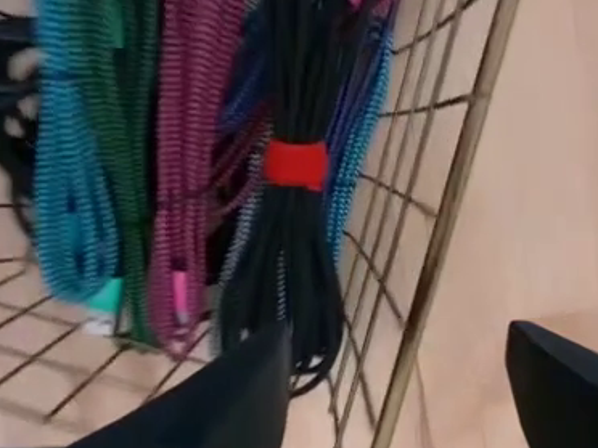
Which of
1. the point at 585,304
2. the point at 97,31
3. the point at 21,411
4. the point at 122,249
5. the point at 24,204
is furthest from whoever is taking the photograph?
the point at 21,411

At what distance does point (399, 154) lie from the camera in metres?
0.246

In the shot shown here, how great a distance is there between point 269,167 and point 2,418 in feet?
0.714

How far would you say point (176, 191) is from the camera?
0.686 ft

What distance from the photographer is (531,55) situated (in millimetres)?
232

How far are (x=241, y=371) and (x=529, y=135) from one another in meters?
0.203

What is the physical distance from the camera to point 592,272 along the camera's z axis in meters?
0.236

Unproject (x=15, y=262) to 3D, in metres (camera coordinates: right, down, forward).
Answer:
(-0.145, 0.021, 0.287)

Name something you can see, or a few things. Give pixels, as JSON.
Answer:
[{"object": "wire mesh basket", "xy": [450, 233]}, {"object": "red tie", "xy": [294, 162]}]

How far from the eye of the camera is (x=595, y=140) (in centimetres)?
23.0

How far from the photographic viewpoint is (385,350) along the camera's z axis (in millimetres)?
257

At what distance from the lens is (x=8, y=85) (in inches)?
8.91

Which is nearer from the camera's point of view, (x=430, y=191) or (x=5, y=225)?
(x=430, y=191)

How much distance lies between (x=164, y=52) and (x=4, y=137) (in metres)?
0.089

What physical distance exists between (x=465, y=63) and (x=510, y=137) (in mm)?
40

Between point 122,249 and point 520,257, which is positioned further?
point 520,257

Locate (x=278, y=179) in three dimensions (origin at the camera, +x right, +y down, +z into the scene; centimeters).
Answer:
(-0.7, -1.7, 20.4)

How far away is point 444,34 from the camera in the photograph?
23.9 cm
